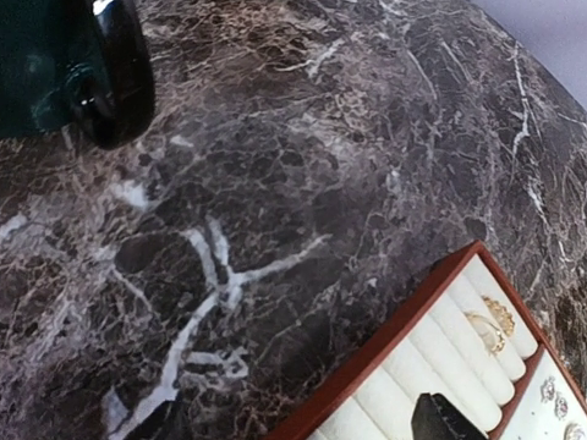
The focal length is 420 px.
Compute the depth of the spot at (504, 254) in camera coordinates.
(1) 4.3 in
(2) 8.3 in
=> 2
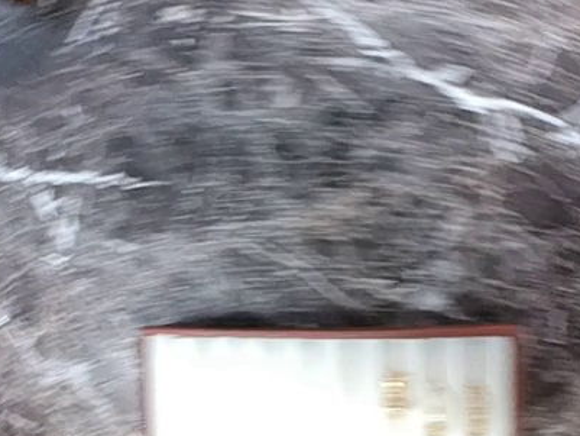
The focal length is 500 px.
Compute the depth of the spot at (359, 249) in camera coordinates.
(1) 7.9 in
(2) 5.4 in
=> 1
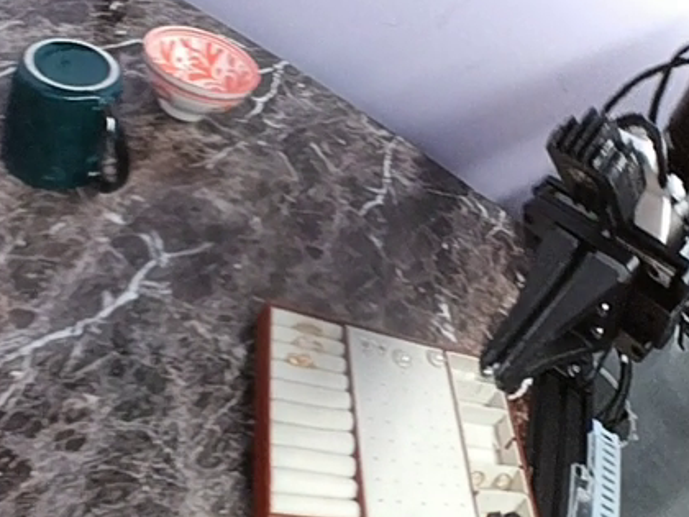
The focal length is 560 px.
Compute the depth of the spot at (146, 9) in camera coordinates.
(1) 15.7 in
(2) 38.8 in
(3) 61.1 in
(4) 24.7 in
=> 4
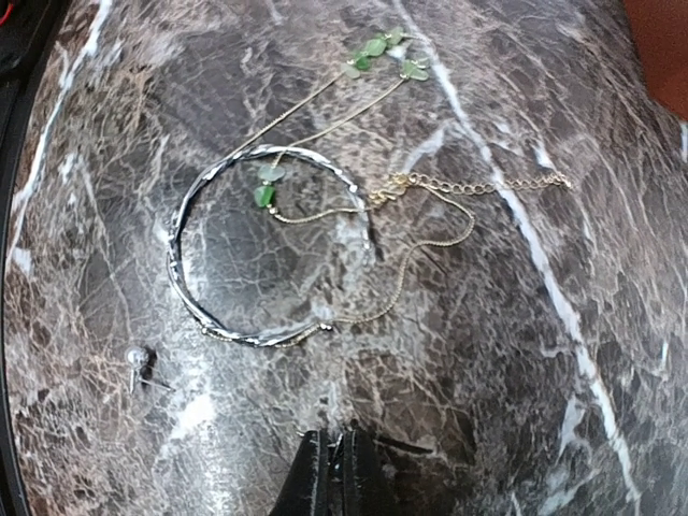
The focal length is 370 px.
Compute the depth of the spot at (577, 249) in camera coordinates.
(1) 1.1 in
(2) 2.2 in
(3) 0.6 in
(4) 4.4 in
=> 4
